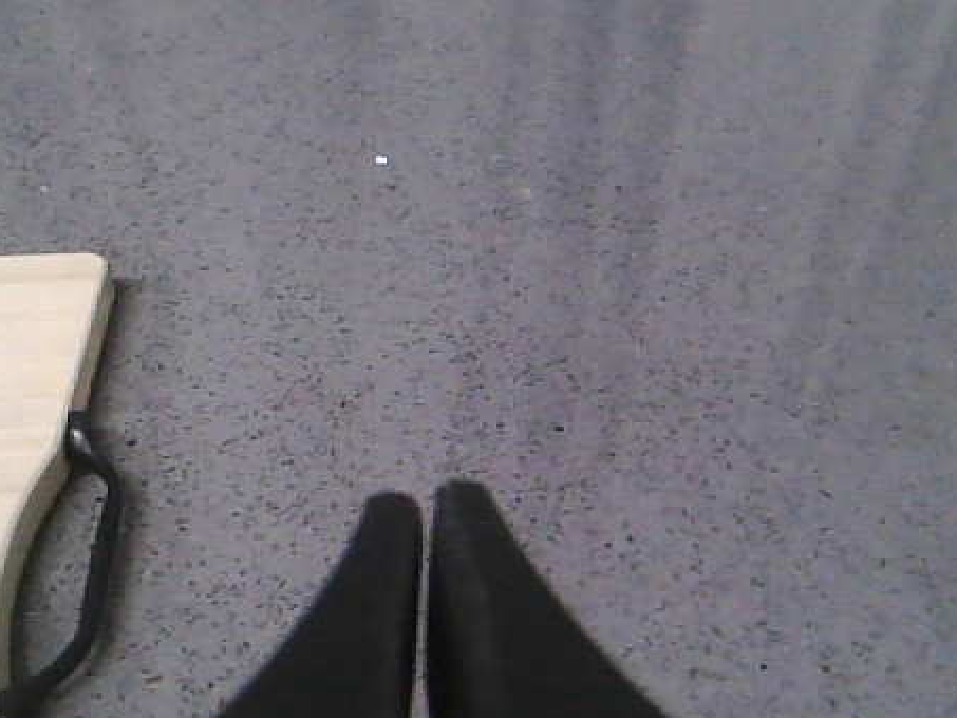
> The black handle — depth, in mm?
271
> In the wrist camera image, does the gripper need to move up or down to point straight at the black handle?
down
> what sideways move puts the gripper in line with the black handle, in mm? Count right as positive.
-108
